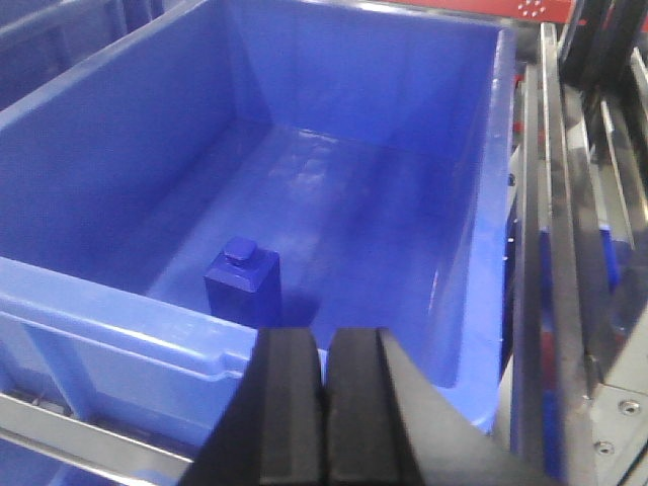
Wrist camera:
far object the surface at column 377, row 337 vs the surface at column 51, row 177 = surface at column 51, row 177
which farther the surface at column 557, row 456 or the surface at column 428, row 247 = surface at column 428, row 247
distance from camera to the surface at column 126, row 238 (cm) = 50
the surface at column 638, row 387 depth (from camera) (cm) = 35
depth to the surface at column 362, row 139 (cm) = 65
